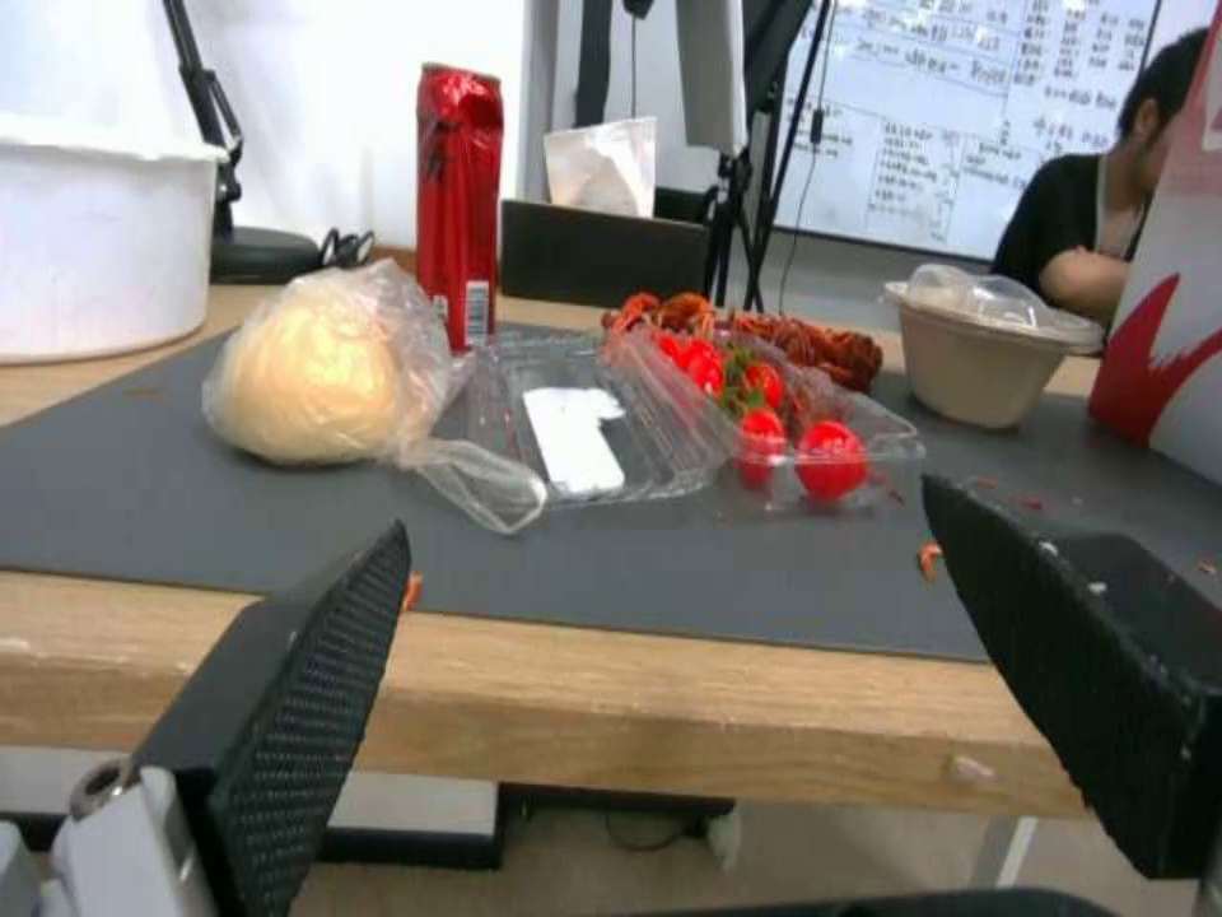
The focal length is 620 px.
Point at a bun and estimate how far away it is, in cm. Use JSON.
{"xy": [320, 383], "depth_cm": 25.6}
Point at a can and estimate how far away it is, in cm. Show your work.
Position in the image: (458, 205)
Edge pixels: (416, 207), (495, 207)
Apparent size = 495 - 416 = 79 px
Actual size: about 5.2 cm
Distance = focal length * actual size / apparent size = 620 * 5.2 / 79 = 40.8 cm
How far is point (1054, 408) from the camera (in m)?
0.541
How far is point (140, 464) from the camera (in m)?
0.255
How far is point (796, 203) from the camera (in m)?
2.465
